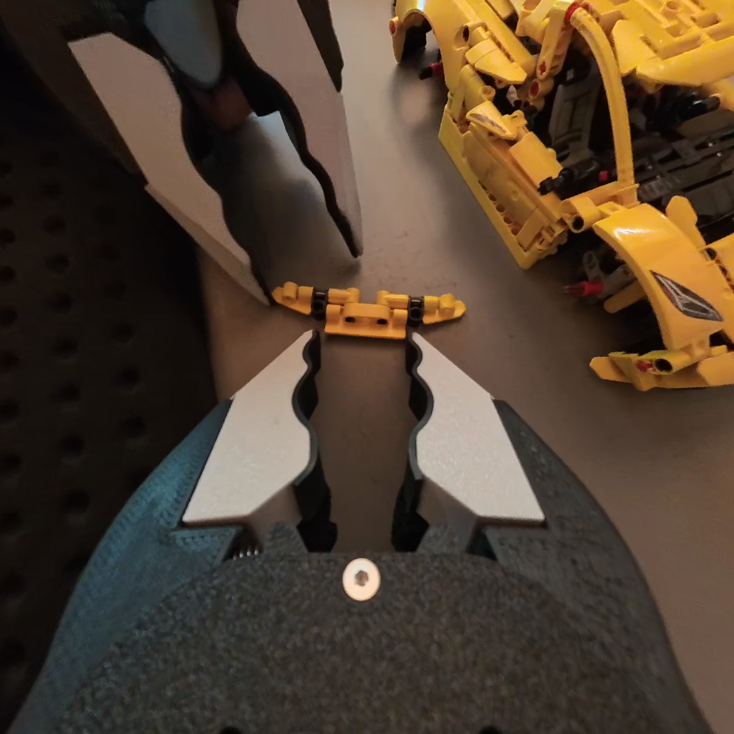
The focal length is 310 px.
the strip near <367, 309> depth estimate - 15.0 cm.
the strip near <367, 309>–the spot at pixel <91, 520> distance - 13.7 cm.
camera-to-spot at pixel <665, 270> distance - 11.0 cm.
the spot at pixel <666, 418> distance from viewpoint - 14.5 cm.
the spot at pixel <705, 59> camera depth - 11.2 cm.
the spot at pixel <597, 45> camera depth - 11.6 cm.
the spot at pixel <609, 421> rearward offset from the spot at pixel <91, 520> - 3.1 cm.
